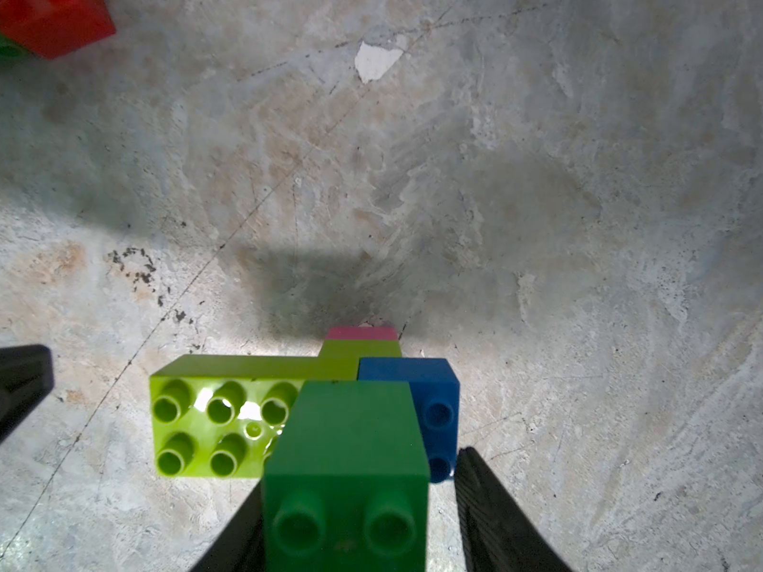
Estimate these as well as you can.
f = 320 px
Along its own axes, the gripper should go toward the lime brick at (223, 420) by 4.6 cm left and 0.8 cm up.
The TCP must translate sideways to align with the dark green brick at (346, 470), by 0.5 cm left.
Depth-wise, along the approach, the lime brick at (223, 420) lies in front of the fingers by 0.8 cm.
